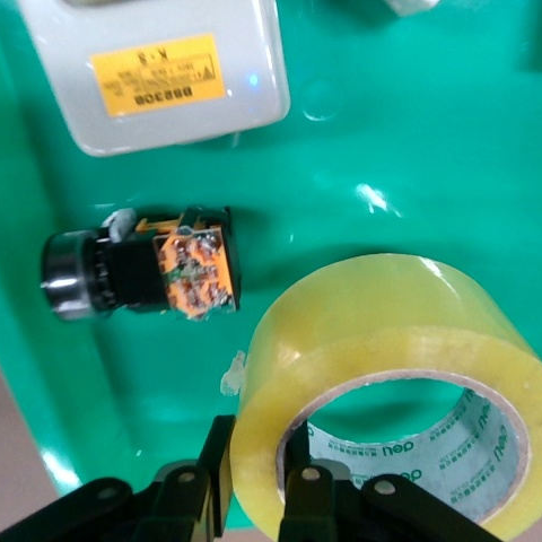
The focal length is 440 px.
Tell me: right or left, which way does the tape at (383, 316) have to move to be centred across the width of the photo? left
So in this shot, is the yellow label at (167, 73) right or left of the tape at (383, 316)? left
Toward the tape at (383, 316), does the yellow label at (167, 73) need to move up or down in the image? down
